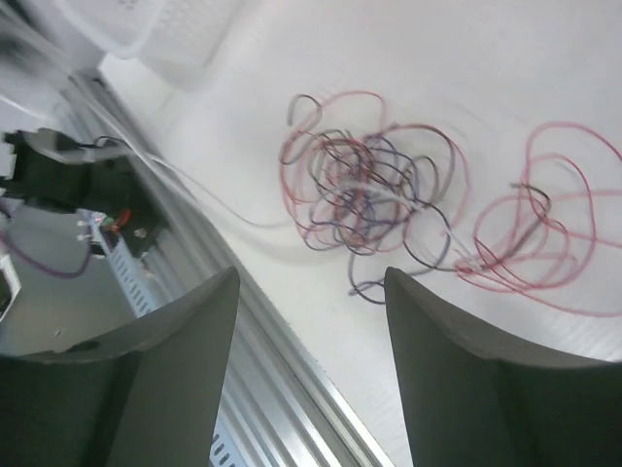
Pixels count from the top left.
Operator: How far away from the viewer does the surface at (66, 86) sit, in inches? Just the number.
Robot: 26.8
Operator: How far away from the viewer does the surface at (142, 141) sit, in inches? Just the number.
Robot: 21.4
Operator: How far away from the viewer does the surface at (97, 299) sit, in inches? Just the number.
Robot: 21.2
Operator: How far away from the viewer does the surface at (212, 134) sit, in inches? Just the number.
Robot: 18.6
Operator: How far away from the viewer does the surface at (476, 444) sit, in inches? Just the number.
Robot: 2.8
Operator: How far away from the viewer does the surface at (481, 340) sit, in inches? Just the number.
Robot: 3.2
